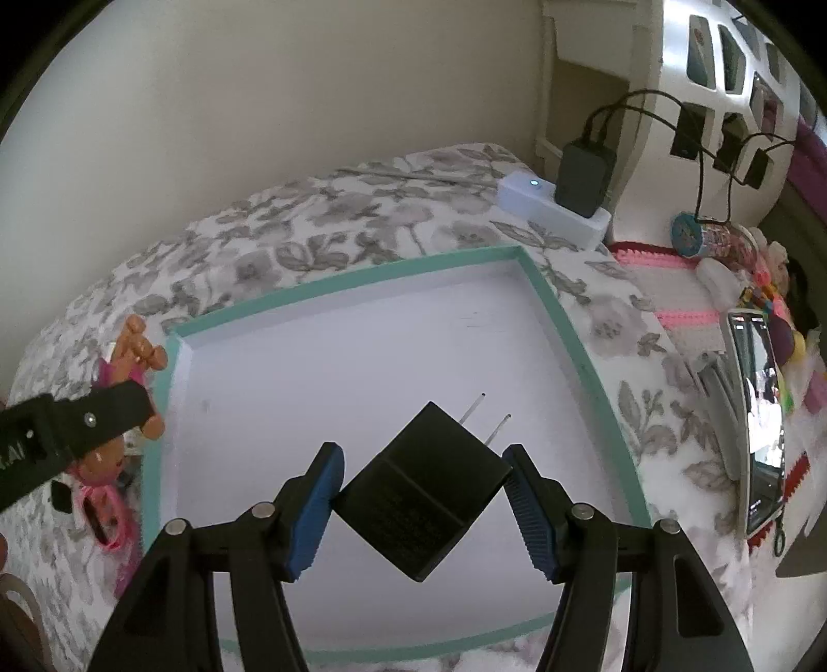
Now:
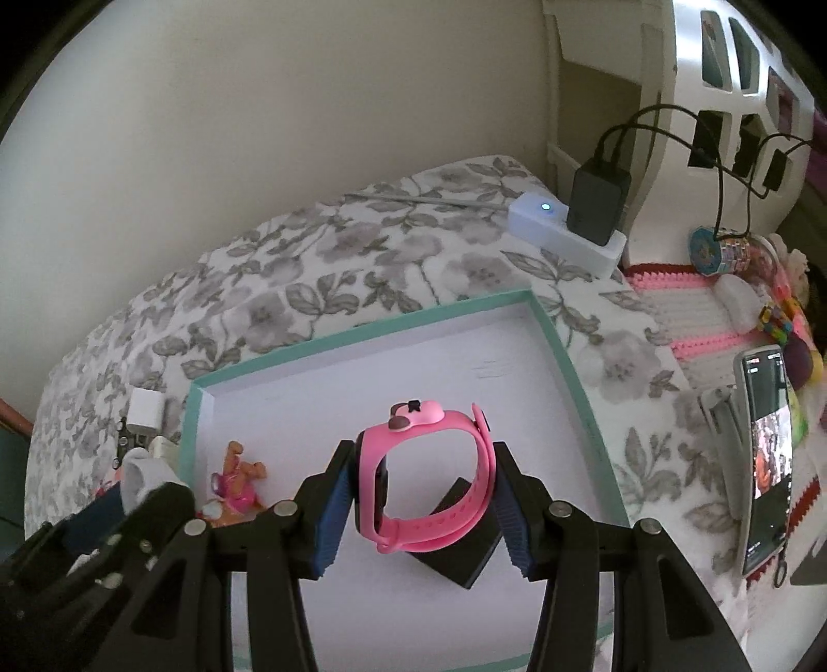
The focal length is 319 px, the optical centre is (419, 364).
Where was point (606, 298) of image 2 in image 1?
[592, 266]
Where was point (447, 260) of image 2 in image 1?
[437, 225]
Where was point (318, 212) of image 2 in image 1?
[310, 184]
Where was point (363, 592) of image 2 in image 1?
[343, 552]
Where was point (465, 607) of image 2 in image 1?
[460, 567]
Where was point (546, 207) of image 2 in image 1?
[534, 183]
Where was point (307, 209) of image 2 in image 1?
[300, 181]
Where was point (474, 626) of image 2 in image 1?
[471, 590]
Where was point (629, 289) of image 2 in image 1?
[613, 260]
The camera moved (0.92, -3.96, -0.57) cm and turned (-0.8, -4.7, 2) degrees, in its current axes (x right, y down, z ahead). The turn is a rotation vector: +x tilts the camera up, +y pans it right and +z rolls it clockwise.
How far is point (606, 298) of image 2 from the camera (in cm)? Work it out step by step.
Same point in image 1: (592, 266)
Lens distortion: too large to triangulate
Estimated depth ~ 23.6 cm
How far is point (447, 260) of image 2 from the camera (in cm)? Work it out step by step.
Same point in image 1: (437, 225)
Lens distortion: too large to triangulate
Estimated depth ~ 28.2 cm
